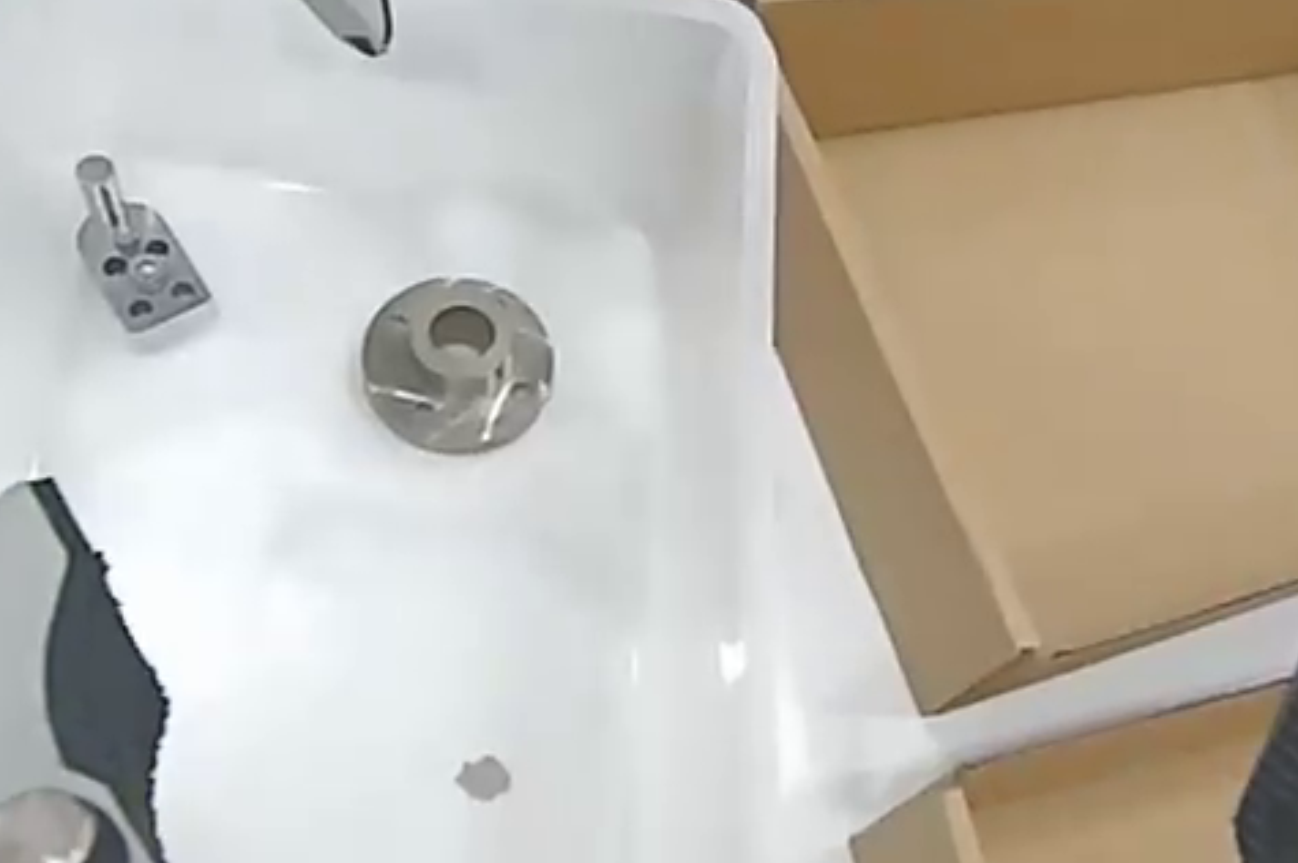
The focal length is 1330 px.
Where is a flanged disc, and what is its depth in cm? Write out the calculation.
Position in the image: (452, 364)
Endpoints: (359, 367), (553, 367)
Apparent size = 553 − 359 = 194 px
True size ≈ 5.3 cm
Distance = focal length × true size / apparent size = 1330 × 5.3 / 194 = 36.3 cm
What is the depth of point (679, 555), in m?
0.371
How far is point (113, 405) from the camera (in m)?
0.351
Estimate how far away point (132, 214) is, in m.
0.371
